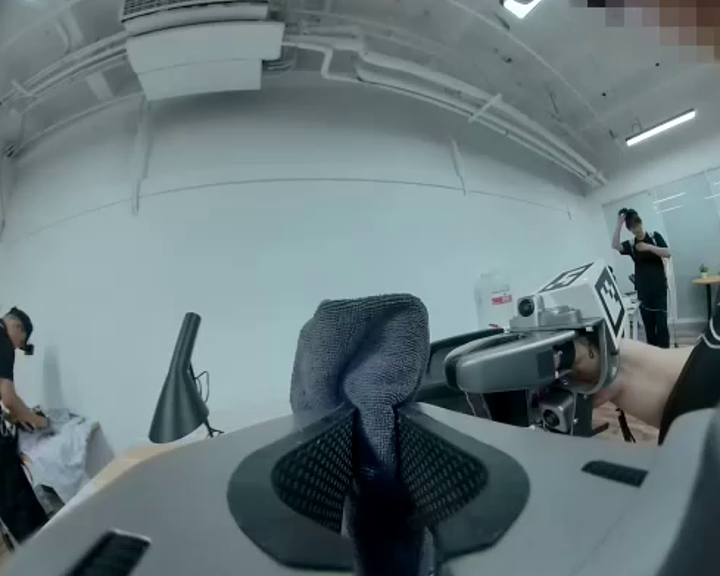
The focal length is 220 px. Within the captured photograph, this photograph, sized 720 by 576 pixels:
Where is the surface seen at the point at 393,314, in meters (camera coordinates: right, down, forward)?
(0.016, 0.013, 0.106)

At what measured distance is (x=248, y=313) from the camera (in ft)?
4.033

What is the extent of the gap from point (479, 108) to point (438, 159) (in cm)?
61.1

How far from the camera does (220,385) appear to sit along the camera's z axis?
1106 mm

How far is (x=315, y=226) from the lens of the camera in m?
1.434

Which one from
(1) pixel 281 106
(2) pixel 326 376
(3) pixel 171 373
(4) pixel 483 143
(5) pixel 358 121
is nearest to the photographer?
(2) pixel 326 376

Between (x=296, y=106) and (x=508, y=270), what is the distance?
2.434 metres

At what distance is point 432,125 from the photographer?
6.278 ft

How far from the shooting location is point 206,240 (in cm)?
121.4

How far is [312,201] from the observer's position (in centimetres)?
145.1

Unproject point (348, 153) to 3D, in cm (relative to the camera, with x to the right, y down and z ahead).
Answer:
(-10.0, -104.8, 158.9)

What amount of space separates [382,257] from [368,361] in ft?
4.810

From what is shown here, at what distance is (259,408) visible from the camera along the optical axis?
1092 mm

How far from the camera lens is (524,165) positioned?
236.8 centimetres

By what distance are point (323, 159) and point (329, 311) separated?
5.669 ft

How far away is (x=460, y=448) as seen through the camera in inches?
2.26

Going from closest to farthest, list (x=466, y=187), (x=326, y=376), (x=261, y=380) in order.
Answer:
(x=326, y=376)
(x=261, y=380)
(x=466, y=187)

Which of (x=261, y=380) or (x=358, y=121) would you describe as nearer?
(x=261, y=380)

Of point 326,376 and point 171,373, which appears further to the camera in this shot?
point 171,373

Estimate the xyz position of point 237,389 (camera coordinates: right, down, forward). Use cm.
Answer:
(-70.7, 58.0, 113.0)

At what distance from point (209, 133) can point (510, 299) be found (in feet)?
8.668

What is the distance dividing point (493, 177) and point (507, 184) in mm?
233
